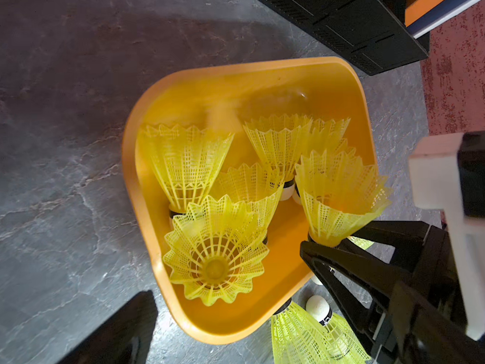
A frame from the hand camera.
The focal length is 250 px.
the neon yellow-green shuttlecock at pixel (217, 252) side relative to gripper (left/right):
Left
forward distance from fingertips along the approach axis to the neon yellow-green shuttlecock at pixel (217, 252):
70 millimetres
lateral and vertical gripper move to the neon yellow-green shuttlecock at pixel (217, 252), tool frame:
Left 41 millimetres / down 48 millimetres
